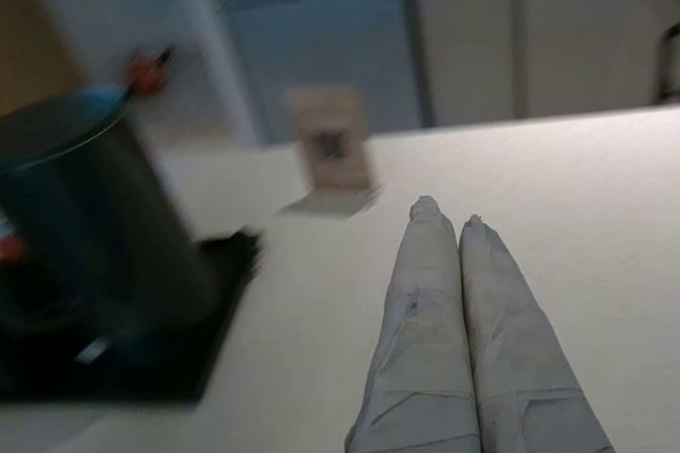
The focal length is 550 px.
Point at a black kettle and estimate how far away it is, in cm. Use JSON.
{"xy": [55, 160], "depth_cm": 42.7}
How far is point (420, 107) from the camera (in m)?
1.974
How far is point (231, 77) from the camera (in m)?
1.911
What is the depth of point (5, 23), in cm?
227.7
